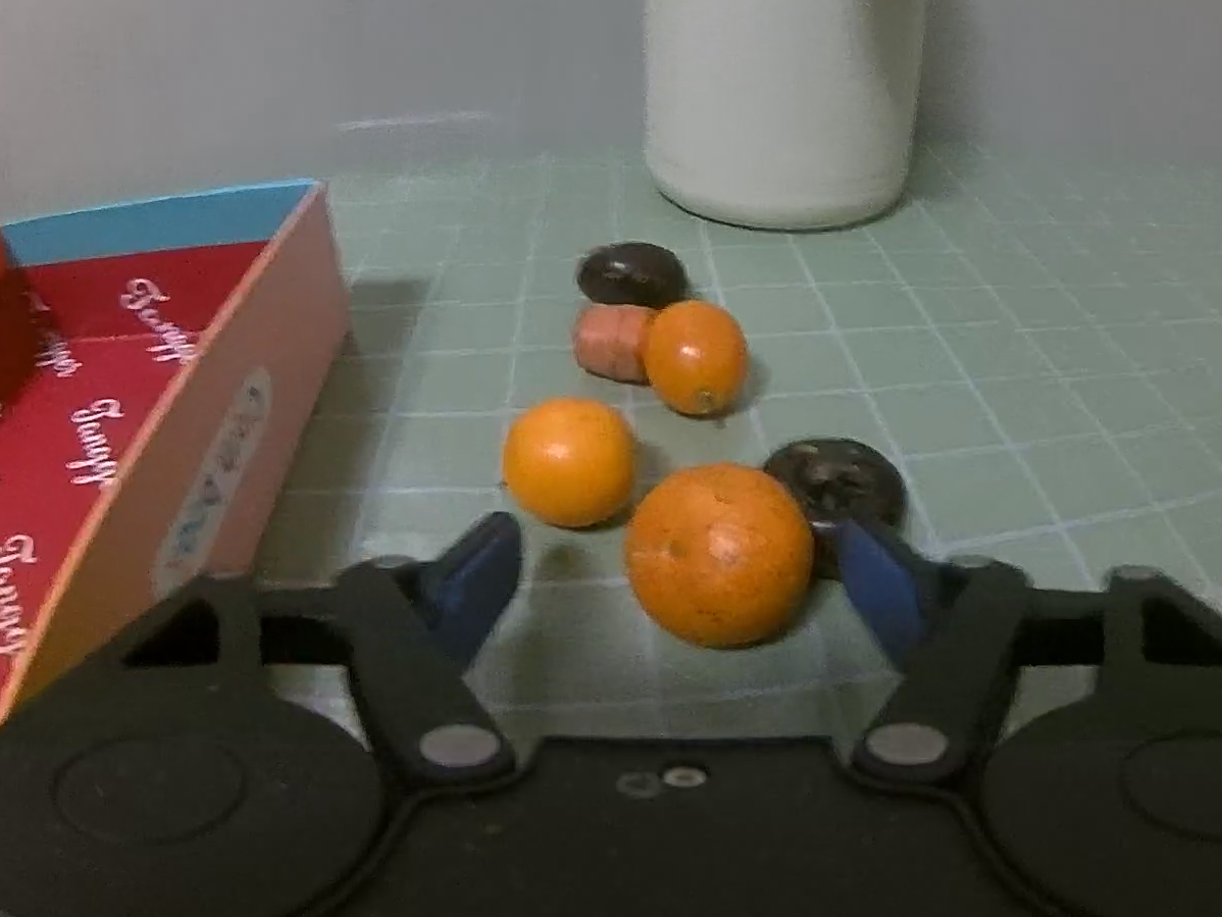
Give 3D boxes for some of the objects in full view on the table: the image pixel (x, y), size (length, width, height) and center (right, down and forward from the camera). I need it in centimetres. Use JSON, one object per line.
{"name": "orange fruit", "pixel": [716, 555], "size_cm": [3.5, 2.6, 3.8], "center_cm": [2.2, 2.6, 15.5]}

